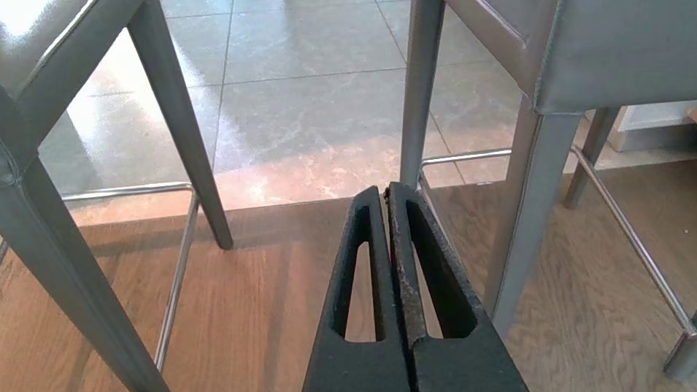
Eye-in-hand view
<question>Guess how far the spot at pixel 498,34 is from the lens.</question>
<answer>Its depth is about 1.4 ft.</answer>
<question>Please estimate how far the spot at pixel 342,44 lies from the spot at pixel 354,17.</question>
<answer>Approximately 0.8 ft.</answer>
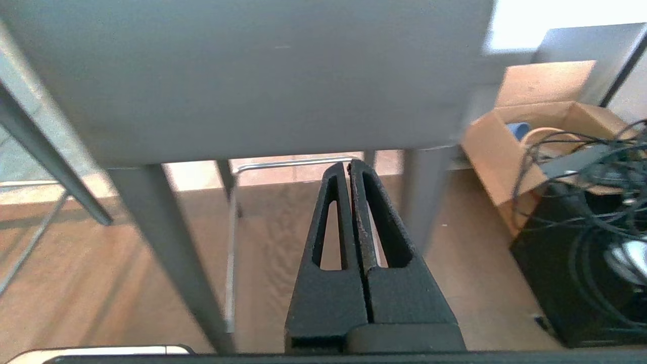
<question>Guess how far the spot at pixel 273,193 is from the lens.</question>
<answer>Its depth is about 3.4 ft.</answer>
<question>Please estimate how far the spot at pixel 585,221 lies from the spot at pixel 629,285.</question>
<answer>Approximately 0.4 ft.</answer>
